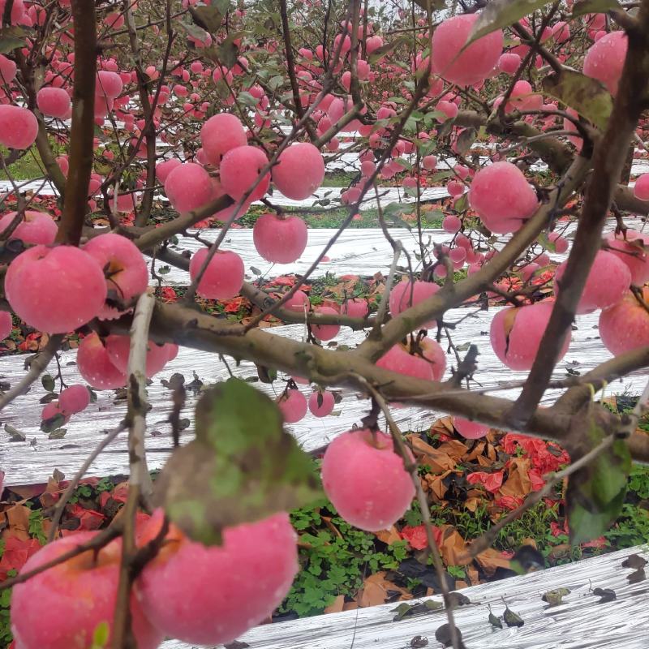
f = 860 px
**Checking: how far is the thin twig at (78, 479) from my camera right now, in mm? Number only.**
604

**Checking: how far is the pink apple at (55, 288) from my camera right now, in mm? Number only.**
698

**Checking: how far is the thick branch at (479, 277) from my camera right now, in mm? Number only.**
858

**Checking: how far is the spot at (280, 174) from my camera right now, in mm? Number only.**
967

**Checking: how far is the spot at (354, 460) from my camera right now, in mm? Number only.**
690

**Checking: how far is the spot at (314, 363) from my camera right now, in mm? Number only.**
806

